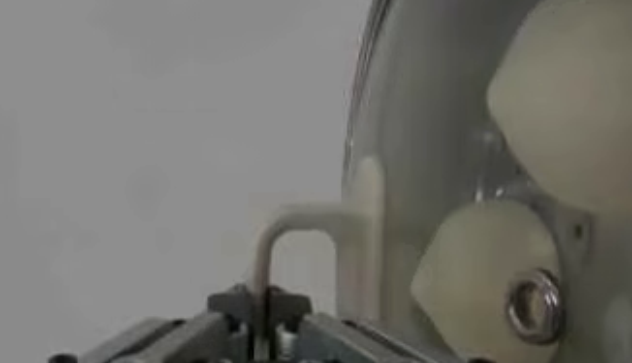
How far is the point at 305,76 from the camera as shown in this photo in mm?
545

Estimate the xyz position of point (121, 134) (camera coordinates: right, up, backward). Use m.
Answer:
(-0.161, 0.038, -0.510)

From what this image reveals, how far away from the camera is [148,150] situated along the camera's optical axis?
1.689ft

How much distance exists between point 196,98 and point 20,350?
0.252m

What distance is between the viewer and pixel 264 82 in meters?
0.536

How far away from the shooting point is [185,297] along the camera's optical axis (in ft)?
1.709

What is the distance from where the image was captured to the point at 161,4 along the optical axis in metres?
0.516

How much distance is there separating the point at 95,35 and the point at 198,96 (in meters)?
0.099

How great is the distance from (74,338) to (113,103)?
19.5cm

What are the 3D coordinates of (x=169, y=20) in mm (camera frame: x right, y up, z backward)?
(-123, 135, -518)

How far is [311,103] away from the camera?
0.546m

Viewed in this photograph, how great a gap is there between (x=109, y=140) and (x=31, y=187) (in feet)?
0.242

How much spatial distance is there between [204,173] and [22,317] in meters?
0.190

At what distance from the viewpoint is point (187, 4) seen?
52.1 centimetres

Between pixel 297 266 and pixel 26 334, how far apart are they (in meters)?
0.232

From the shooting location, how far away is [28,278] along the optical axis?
1.628ft

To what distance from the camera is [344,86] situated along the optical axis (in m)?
0.553

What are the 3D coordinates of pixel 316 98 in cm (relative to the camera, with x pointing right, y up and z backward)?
(-0.1, 7.1, -54.7)
